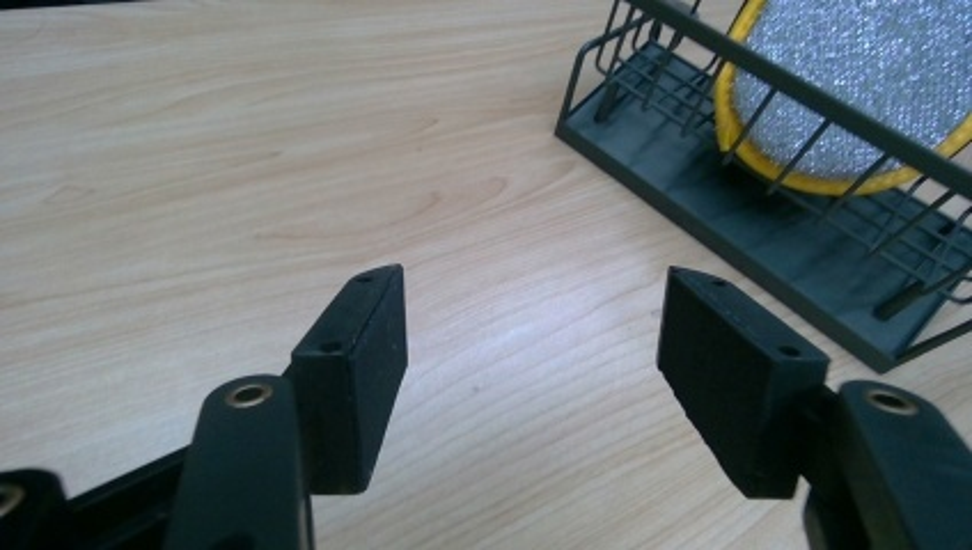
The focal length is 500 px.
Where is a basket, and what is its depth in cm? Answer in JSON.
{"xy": [863, 294], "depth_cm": 26.3}
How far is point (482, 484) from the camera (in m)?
0.20
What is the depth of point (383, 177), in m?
0.29
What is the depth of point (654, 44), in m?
0.34
